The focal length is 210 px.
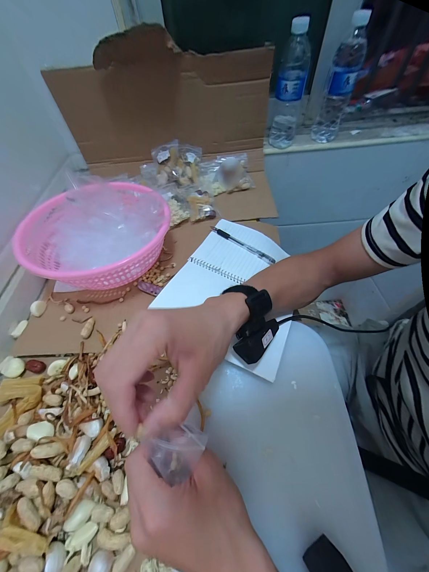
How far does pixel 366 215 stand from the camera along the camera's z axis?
0.769 meters

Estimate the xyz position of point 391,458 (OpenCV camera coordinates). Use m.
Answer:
(0.326, 0.318, 0.395)

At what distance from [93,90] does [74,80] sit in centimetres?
3.5

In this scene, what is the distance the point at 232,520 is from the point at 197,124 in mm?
702

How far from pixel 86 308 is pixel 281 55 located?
0.665 m

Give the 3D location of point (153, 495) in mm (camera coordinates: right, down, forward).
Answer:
(-49, 168, 172)

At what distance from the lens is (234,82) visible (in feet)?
1.598

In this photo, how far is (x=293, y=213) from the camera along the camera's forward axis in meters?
0.761

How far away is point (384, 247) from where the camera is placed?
10.95 inches

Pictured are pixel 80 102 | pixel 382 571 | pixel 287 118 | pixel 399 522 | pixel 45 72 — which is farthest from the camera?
pixel 287 118

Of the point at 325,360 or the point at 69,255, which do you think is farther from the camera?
the point at 69,255

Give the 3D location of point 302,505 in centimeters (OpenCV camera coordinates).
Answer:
(9.3, 23.3, 22.7)

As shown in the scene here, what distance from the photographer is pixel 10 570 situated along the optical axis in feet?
0.646

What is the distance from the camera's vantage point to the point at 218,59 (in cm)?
45.0

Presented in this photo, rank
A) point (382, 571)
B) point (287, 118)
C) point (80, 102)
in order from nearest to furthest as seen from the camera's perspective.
1. point (382, 571)
2. point (80, 102)
3. point (287, 118)

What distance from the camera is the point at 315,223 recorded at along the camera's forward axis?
808 mm

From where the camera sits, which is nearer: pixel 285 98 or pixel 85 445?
pixel 85 445

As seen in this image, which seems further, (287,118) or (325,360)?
(287,118)

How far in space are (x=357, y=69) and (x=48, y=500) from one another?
0.910 meters

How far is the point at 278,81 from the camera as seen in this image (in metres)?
0.499

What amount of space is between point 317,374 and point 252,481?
15.0 centimetres

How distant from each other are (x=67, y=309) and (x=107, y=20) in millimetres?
577

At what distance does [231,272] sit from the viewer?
40.0cm
